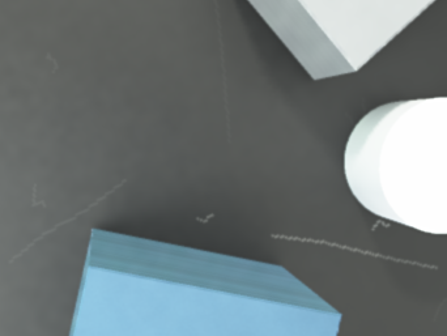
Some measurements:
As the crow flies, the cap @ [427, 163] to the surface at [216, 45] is 7.1cm.
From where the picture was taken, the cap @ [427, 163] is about 20.8cm away.
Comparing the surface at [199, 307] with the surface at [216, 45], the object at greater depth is the surface at [216, 45].
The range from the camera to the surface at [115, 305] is 16.6cm.
